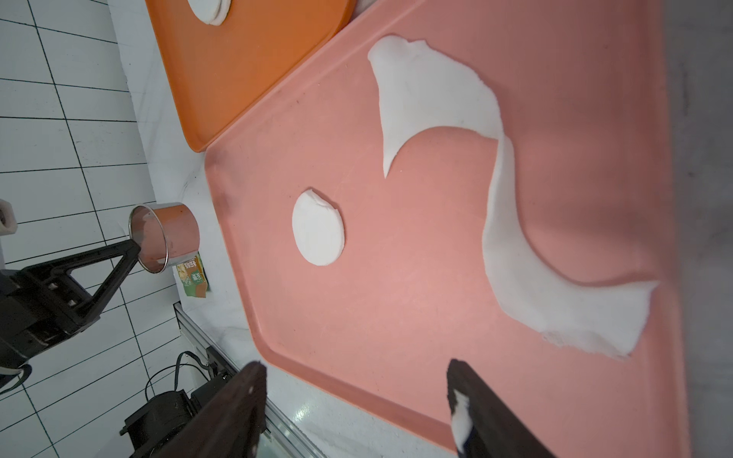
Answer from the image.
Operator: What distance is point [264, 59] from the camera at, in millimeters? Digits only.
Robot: 229
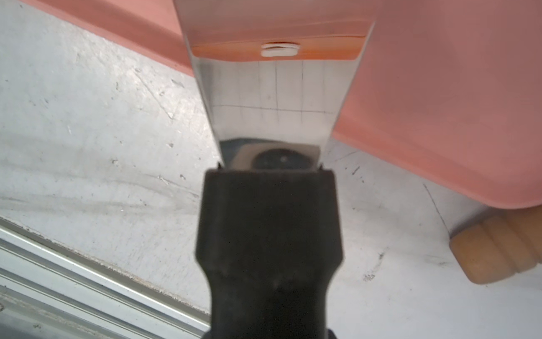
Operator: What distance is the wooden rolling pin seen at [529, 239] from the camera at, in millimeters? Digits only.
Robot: 136
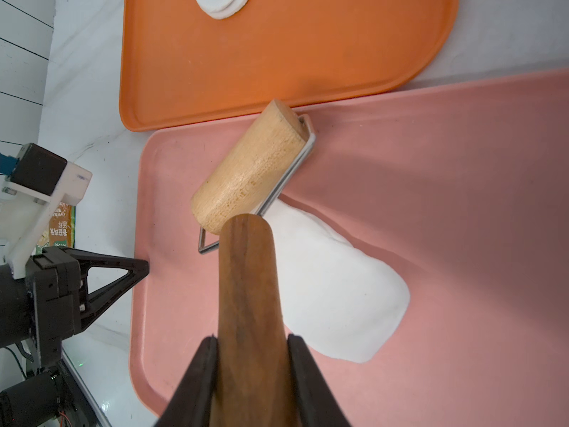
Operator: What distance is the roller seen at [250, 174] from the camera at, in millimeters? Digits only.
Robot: 152
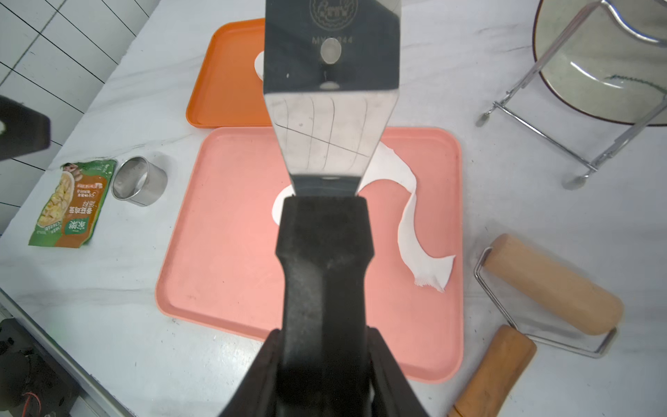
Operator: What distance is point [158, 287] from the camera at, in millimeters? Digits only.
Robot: 322
